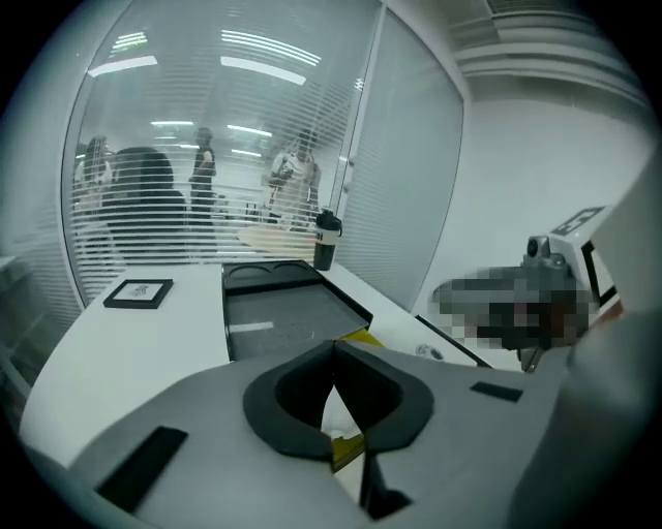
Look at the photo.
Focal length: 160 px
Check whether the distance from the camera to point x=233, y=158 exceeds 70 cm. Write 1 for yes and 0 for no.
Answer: 0
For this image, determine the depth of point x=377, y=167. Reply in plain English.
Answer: Depth: 61.6 cm.
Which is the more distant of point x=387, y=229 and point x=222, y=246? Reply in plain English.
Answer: I'd go with point x=387, y=229.
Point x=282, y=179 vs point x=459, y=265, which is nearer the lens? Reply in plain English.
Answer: Point x=282, y=179 is closest.
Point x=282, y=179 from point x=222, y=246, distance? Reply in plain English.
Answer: ~29.6 cm
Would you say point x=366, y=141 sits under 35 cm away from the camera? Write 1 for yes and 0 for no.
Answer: 0
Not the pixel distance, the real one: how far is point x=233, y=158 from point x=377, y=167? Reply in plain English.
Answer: Approximately 56.6 cm.
